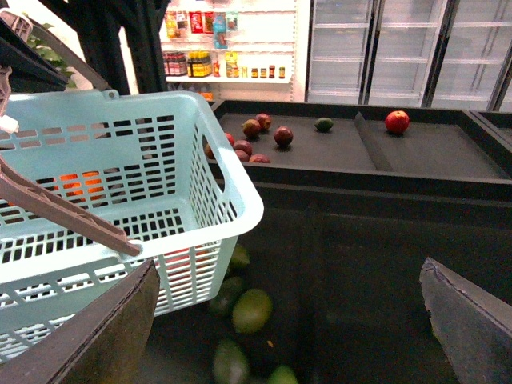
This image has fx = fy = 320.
- Would a 8.3 in advance of the TCP along its approach vector fall short of the dull green avocado at 232,370?
[A] Yes
[B] No
- B
- side-to-side offset of the basket handle at 18,190 from fingertips
[A] left 6 in
[B] right 6 in
- A
- How far does the arm still need to advance before the fingertips are even with the basket handle at 18,190?
[A] 4 in
[B] 2 in
[C] 1 in
- A
- Relative to the gripper's current aim, how far over and up or down is the dull green avocado at 232,370?
[A] left 2 in and up 13 in
[B] right 2 in and down 13 in
[C] left 2 in and down 13 in
[D] right 2 in and up 13 in
- C
